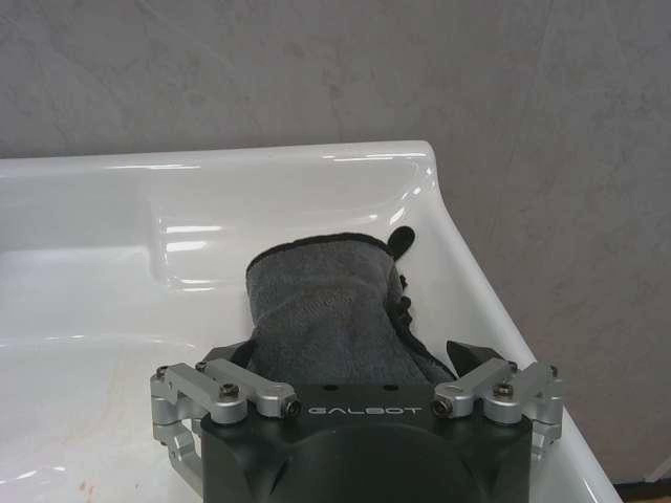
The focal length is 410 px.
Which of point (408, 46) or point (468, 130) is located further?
point (468, 130)

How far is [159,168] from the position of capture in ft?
0.989

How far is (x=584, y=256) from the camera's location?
44.5 cm

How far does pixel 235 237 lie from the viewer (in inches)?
12.21

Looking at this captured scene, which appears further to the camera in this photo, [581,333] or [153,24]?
[581,333]

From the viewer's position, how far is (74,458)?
0.287 m

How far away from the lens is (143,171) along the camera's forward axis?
0.300m

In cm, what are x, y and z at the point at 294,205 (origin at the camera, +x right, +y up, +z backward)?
(-2.7, 3.7, -31.2)

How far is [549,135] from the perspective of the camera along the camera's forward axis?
35.4 cm

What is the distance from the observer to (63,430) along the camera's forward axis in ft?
0.938

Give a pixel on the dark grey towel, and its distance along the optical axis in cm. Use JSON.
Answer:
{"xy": [330, 309], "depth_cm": 20.9}

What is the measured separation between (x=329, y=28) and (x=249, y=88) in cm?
7.2

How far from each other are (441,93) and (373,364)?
23.3 centimetres

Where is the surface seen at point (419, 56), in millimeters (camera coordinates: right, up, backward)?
(68, 150, -303)

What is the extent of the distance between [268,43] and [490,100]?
0.181 meters

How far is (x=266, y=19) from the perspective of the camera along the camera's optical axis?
0.277m

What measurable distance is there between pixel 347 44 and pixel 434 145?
0.112 m

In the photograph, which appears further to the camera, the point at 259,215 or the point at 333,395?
the point at 259,215
